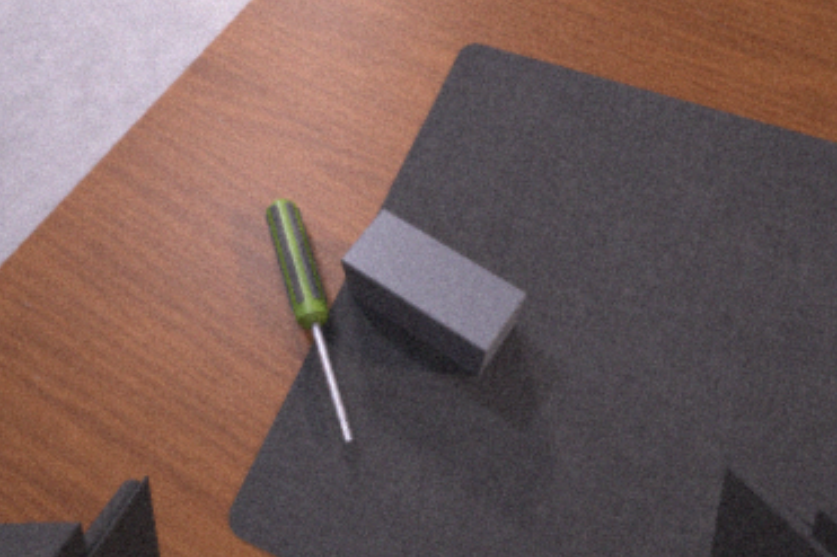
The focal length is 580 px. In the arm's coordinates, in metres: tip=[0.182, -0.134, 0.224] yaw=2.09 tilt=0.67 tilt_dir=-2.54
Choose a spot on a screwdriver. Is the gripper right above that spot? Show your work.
Screwdriver: at (303, 287)
Going straight down, the gripper lands at: (430, 538)
Gap right in the picture ≈ -0.058 m
Gap up in the picture ≈ 0.117 m
Picture right, in the arm's axes = (cos(yaw), sin(yaw)) = (cos(2.09), sin(2.09)) = (-0.496, 0.868)
Picture up, in the arm's axes = (-sin(yaw), cos(yaw)) = (-0.868, -0.496)
Move = gap right × picture right + gap up × picture up = -0.058 × (-0.496, 0.868) + 0.117 × (-0.868, -0.496) = (-0.073, -0.108) m
Goal = tip + move = (0.182, -0.134) + (-0.073, -0.108) = (0.109, -0.242) m
Length of the move = √((-0.073)² + (-0.108)²) = 0.130 m
Lined up (within 0.02 m)? 0.130 ≥ 0.02, so no
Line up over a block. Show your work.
Block: at (432, 292)
Going straight down, the gripper lands at: (430, 538)
Gap right in the picture ≈ 0.004 m
Gap up in the picture ≈ 0.102 m
Picture right, in the arm's axes = (cos(yaw), sin(yaw)) = (cos(2.09), sin(2.09)) = (-0.496, 0.868)
Picture up, in the arm's axes = (-sin(yaw), cos(yaw)) = (-0.868, -0.496)
Move = gap right × picture right + gap up × picture up = 0.004 × (-0.496, 0.868) + 0.102 × (-0.868, -0.496) = (-0.091, -0.047) m
Goal = tip + move = (0.182, -0.134) + (-0.091, -0.047) = (0.091, -0.181) m
Length of the move = √((-0.091)² + (-0.047)²) = 0.102 m
Lined up already (within 0.02 m)? 0.102 ≥ 0.02, so no
